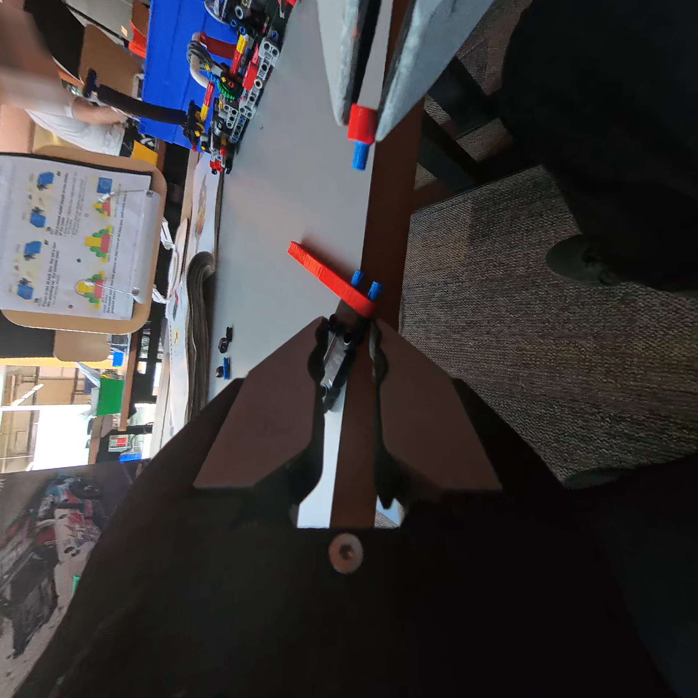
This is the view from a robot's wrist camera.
- depth at the spot at pixel 351,85 (millimeters): 80
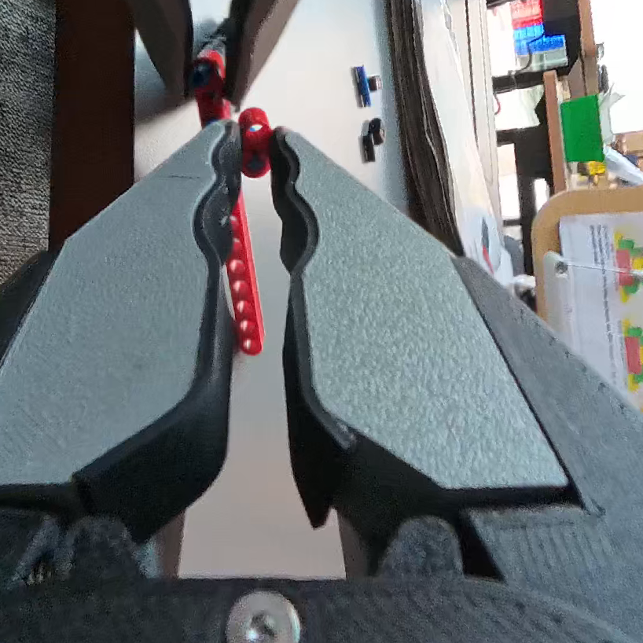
- depth at the spot at pixel 169,32 (millimeters): 139
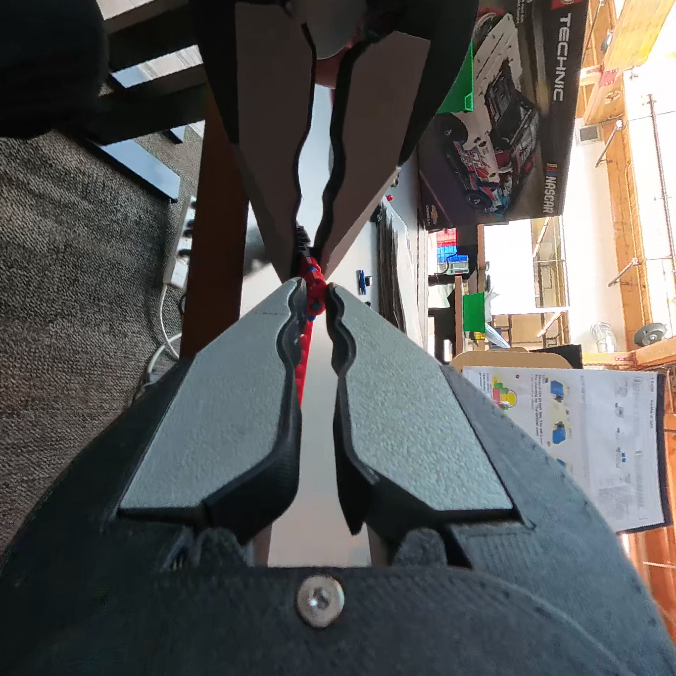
- depth at the spot at pixel 47,310 (millimeters): 762
